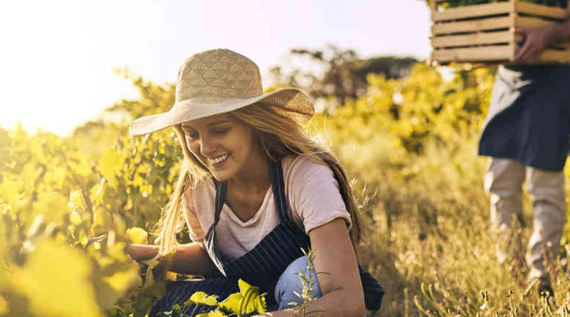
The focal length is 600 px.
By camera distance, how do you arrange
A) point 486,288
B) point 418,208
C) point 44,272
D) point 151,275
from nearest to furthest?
1. point 44,272
2. point 151,275
3. point 486,288
4. point 418,208

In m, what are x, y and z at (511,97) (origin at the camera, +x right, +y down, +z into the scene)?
(1.20, -0.33, 3.17)

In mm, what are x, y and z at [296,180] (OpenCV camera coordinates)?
(35, 67, 1829)

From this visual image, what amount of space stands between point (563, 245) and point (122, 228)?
3.05 metres

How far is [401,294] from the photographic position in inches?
124

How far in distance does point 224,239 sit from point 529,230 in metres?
2.22

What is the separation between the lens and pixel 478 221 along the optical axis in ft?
12.8

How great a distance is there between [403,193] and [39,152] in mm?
3576

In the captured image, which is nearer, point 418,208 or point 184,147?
point 184,147

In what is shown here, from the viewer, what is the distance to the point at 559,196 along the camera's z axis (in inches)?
120

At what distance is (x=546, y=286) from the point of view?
9.85 feet

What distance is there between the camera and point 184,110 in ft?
5.78

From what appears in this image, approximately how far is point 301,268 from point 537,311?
55.3 inches

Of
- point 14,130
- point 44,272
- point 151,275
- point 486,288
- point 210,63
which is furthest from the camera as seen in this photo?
point 14,130

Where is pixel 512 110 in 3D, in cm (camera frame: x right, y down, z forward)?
(121, -25, 316)

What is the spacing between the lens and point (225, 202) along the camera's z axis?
2071mm

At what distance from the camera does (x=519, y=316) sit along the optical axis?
2.36 metres

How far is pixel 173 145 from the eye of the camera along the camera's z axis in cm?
290

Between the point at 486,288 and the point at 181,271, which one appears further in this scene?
the point at 486,288

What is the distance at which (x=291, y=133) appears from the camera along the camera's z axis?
194 centimetres

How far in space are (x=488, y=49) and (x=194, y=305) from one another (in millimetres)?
1999

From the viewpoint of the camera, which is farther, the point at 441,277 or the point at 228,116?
the point at 441,277

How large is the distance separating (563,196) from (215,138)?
2.04 m
